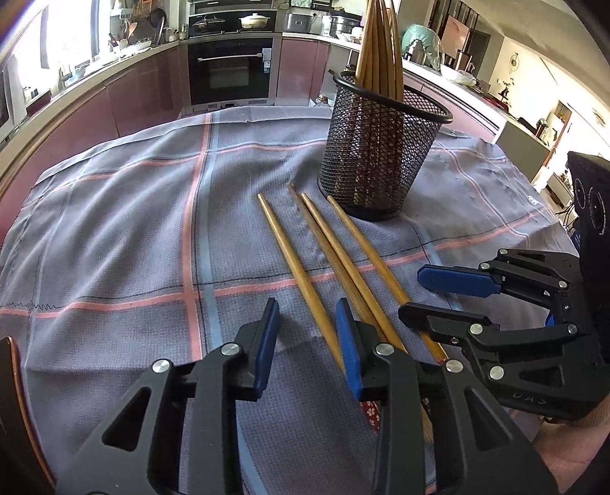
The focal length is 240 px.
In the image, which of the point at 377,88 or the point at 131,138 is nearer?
the point at 377,88

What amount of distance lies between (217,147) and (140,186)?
0.294 ft

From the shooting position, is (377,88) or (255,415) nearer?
(255,415)

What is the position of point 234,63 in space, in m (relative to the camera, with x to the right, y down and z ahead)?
(-0.658, -1.652, 1.564)

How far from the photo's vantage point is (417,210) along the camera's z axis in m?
0.201

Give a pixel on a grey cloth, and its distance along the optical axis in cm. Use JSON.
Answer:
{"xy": [114, 229], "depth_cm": 13.7}

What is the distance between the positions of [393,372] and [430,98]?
0.200m

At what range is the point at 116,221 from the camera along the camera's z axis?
0.141m

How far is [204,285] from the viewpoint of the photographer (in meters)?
0.129

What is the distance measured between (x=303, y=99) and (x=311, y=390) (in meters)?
2.525

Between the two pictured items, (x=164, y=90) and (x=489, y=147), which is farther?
(x=164, y=90)

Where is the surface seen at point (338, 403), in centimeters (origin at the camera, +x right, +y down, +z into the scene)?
(1.7, 8.2, 10.2)

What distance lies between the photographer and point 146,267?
0.127 m

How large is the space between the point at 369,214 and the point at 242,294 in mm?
114

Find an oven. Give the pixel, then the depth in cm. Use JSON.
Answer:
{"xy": [229, 72], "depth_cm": 163.3}

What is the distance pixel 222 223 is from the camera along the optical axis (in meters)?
0.158

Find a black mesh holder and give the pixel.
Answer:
[381, 152]

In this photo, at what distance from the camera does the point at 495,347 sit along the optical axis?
0.076 meters

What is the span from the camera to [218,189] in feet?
0.575

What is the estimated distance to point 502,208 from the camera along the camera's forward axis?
0.798 feet
